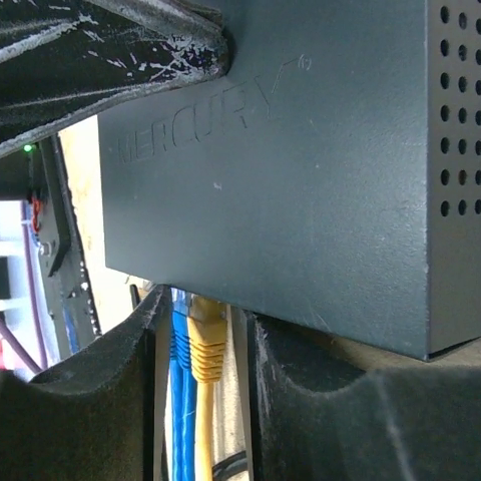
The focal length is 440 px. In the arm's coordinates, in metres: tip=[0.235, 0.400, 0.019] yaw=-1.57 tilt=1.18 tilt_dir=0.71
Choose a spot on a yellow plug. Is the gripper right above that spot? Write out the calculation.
Yellow plug: pixel (205, 320)
Where the gripper would land: (203, 323)
Gap right in the image ~ 0.002 m
Gap up in the image ~ 0.001 m
Image right, in the arm's axes = (cos(yaw), sin(yaw)) = (cos(-1.57), sin(-1.57)) = (0.001, -1.000)
Image up, in the arm's axes = (-sin(yaw), cos(yaw)) = (1.000, 0.001)
Move = gap right * image right + gap up * image up = 0.002 * (0.001, -1.000) + 0.001 * (1.000, 0.001) = (0.001, -0.002) m
Goal = tip + move = (0.235, 0.400) + (0.001, -0.002) = (0.236, 0.398) m
Distance to move = sqrt(0.001**2 + (-0.002)**2) = 0.002 m
Lined up (within 0.02 m)? 0.002 < 0.02, so yes
